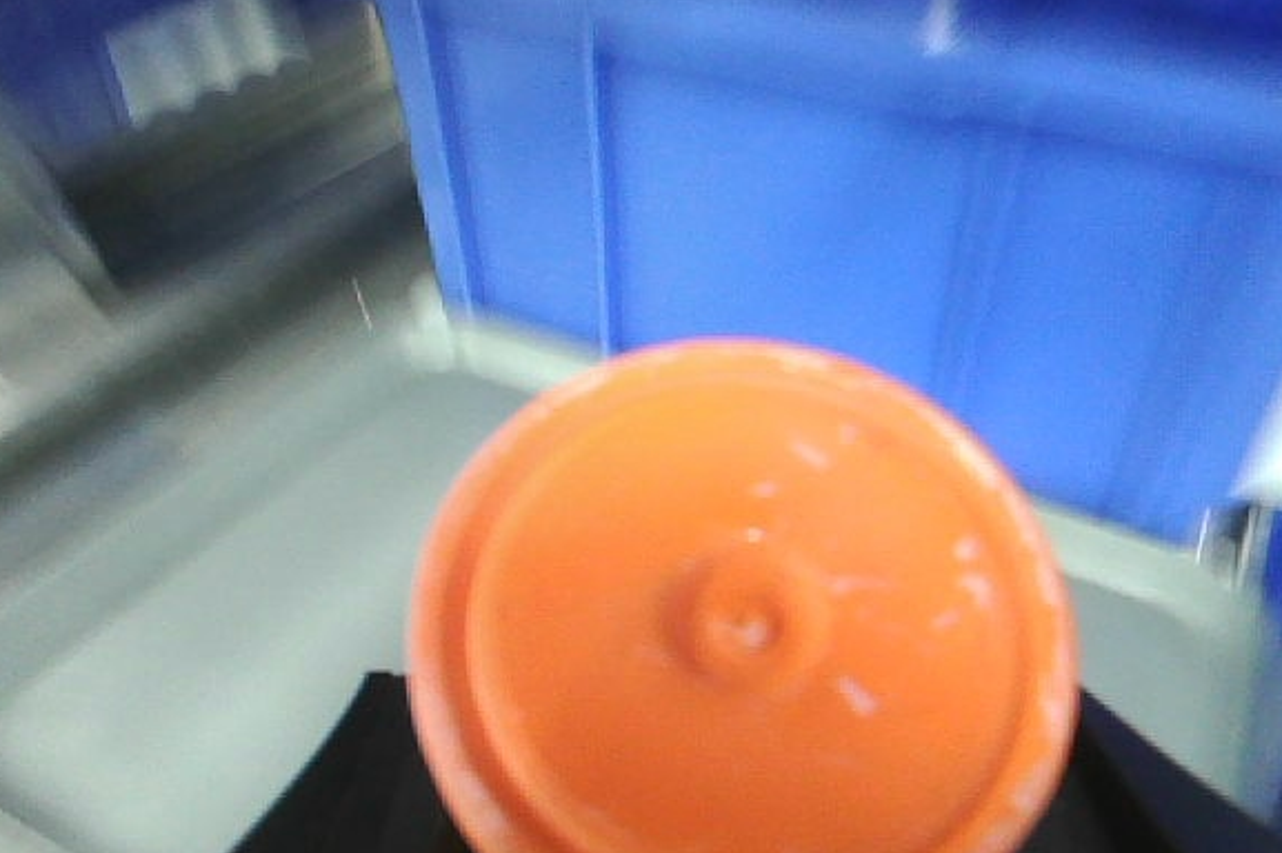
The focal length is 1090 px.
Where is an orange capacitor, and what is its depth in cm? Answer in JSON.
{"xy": [738, 660], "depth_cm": 8.2}
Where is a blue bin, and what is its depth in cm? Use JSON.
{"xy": [916, 258], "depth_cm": 35.7}
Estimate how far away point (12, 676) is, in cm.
33.6
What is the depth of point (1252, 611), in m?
0.351
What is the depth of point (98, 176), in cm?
50.0
